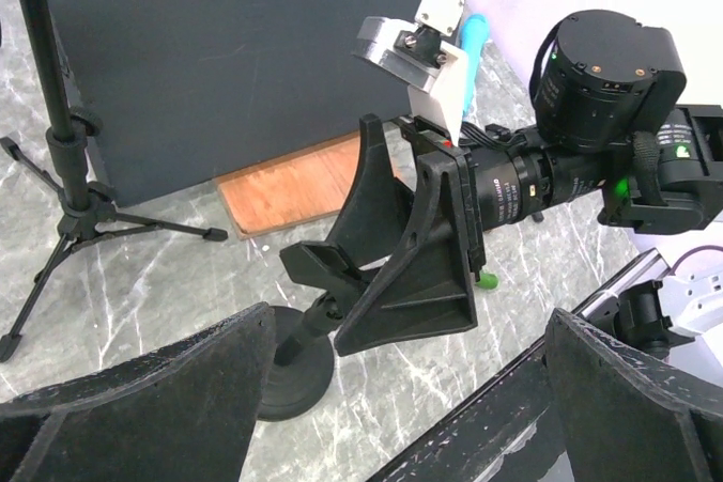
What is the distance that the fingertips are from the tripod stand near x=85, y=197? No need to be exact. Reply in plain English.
About 33 centimeters straight-line.
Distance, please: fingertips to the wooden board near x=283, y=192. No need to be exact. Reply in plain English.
Roughly 41 centimeters.
